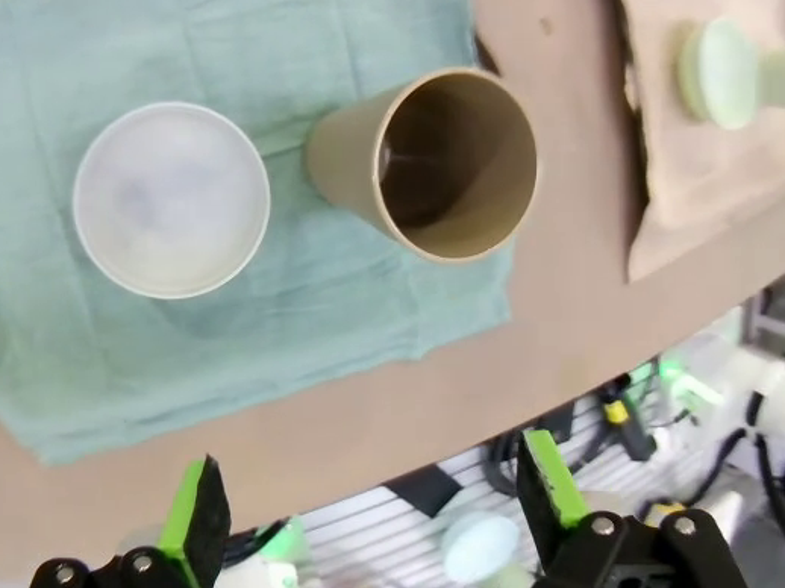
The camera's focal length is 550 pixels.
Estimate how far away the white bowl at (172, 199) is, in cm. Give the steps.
True size ≈ 12.8 cm
Edge pixels: (101, 271), (242, 131)
Size in pixels = √((242 − 101)² + (271 − 131)²) = 199 px
Distance = focal length × true size ÷ size in pixels = 550 × 12.8 ÷ 199 = 35.4 cm
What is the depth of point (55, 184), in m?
0.326
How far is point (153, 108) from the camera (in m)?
0.326
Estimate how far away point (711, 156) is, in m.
0.510
